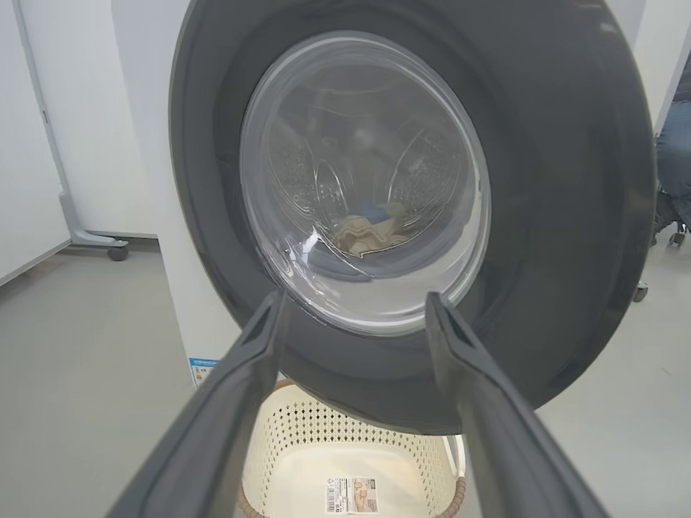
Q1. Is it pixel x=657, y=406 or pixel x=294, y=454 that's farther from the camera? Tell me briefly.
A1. My answer is pixel x=657, y=406.

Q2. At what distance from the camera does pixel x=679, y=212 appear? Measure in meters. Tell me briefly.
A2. The depth is 1.426 meters.

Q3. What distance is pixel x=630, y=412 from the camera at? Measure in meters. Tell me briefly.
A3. Roughly 0.682 meters from the viewpoint.

